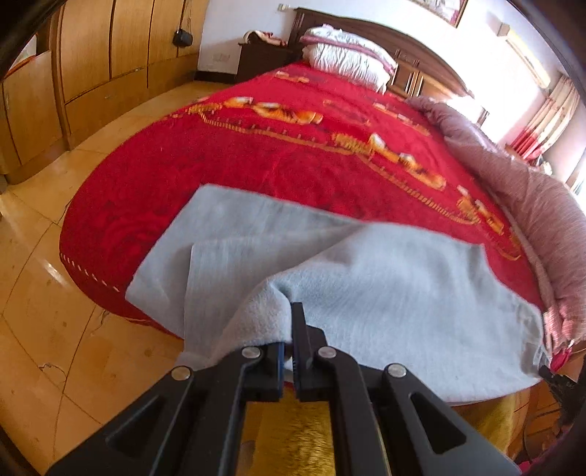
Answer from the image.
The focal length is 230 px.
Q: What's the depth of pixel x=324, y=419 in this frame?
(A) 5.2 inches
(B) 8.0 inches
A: (A) 5.2 inches
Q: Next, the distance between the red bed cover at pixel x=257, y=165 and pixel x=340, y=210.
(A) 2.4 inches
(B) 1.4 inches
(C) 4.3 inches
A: (C) 4.3 inches
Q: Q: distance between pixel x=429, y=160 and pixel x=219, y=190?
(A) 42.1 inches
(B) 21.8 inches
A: (B) 21.8 inches
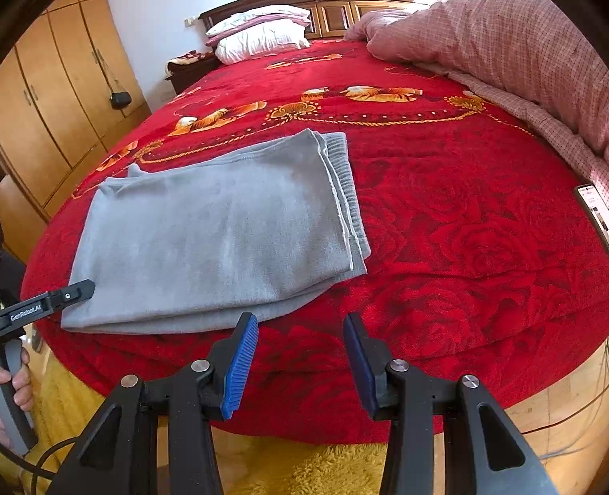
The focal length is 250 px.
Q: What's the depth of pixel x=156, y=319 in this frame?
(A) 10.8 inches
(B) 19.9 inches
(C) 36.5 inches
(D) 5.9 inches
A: (D) 5.9 inches
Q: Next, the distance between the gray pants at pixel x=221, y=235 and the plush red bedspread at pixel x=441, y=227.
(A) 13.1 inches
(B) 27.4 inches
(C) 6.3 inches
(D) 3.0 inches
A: (C) 6.3 inches
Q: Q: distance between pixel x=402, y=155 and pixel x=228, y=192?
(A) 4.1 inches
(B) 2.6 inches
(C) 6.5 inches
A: (C) 6.5 inches
